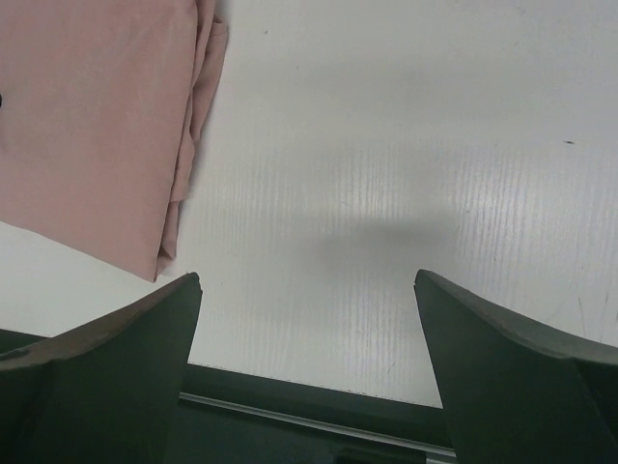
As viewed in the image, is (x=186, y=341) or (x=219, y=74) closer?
(x=186, y=341)

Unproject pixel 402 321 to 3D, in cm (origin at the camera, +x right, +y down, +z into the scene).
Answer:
(6.3, 5.8, 25.8)

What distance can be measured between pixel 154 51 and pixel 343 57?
14.4cm

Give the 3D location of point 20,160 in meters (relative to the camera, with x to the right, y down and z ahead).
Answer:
(-0.262, -0.069, 0.337)

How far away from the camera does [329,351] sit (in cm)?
27.4

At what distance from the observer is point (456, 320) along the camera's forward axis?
0.109 meters

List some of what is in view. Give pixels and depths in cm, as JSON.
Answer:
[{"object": "black rail", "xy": [320, 401], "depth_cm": 28.0}]

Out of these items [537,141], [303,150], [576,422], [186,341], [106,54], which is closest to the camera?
[576,422]

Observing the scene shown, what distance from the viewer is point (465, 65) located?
0.234m

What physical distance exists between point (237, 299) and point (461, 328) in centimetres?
21.0

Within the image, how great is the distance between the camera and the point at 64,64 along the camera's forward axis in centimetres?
31.5

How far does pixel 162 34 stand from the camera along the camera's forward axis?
279 mm

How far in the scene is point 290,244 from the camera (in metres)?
0.275

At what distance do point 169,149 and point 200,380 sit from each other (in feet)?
0.608

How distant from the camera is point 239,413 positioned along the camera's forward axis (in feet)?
0.974

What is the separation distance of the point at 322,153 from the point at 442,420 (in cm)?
20.2

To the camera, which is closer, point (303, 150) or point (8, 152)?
point (303, 150)

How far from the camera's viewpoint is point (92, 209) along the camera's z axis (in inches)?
12.51
